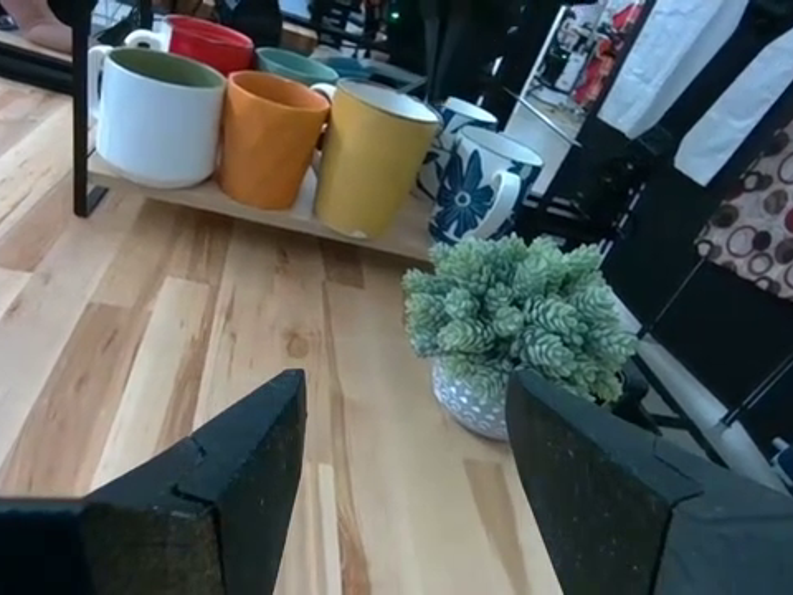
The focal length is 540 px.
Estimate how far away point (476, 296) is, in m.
0.35
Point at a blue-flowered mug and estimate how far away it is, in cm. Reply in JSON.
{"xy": [491, 171], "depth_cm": 47.4}
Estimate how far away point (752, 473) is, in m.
1.98
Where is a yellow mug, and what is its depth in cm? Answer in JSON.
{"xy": [385, 124], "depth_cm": 44.1}
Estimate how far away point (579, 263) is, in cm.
35.3
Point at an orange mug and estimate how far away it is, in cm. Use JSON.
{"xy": [275, 113], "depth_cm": 42.8}
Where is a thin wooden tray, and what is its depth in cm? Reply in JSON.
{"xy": [407, 240], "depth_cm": 52.8}
